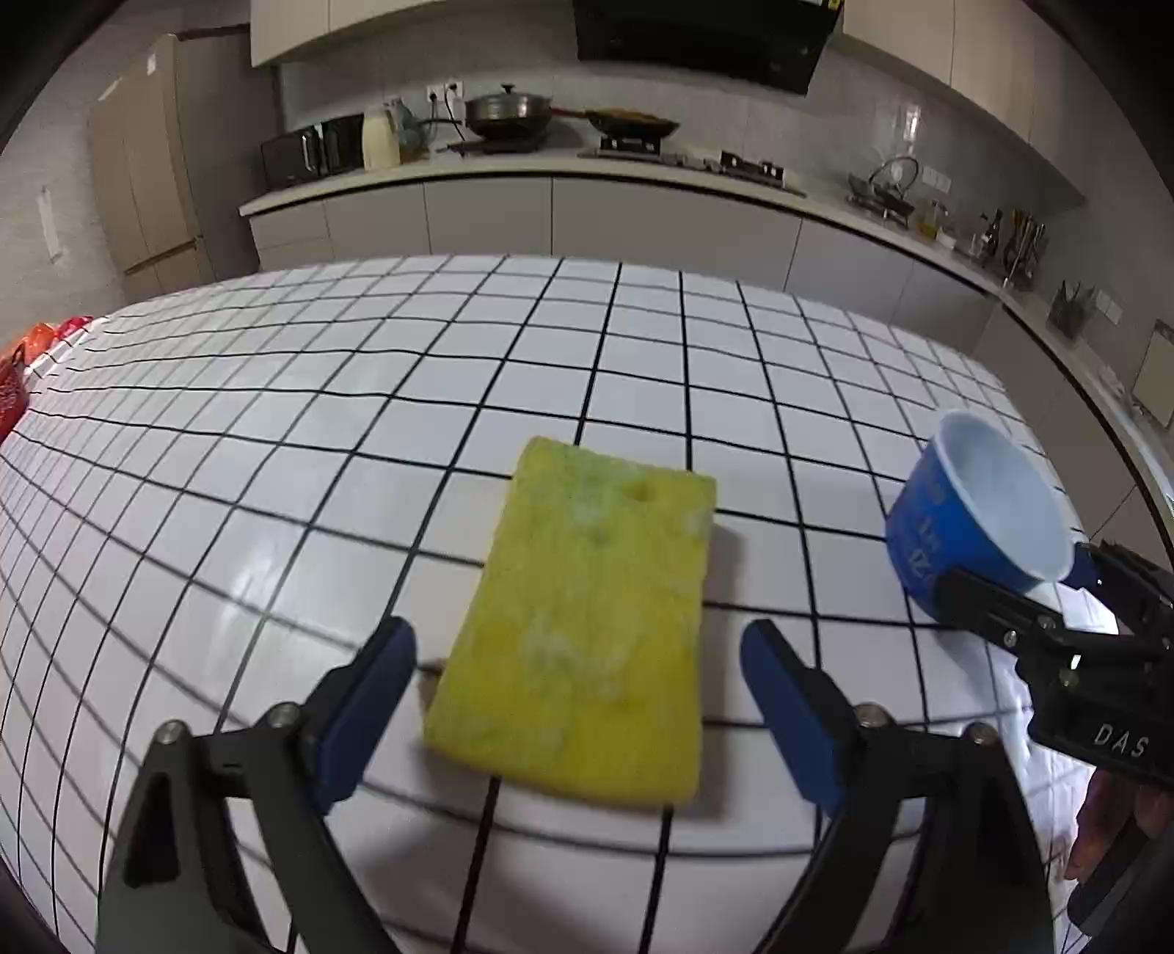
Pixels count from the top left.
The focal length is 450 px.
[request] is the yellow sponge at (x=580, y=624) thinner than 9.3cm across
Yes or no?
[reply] yes
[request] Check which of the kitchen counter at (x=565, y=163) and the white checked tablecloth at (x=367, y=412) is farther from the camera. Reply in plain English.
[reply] Of the kitchen counter at (x=565, y=163) and the white checked tablecloth at (x=367, y=412), the one farther from the camera is the kitchen counter.
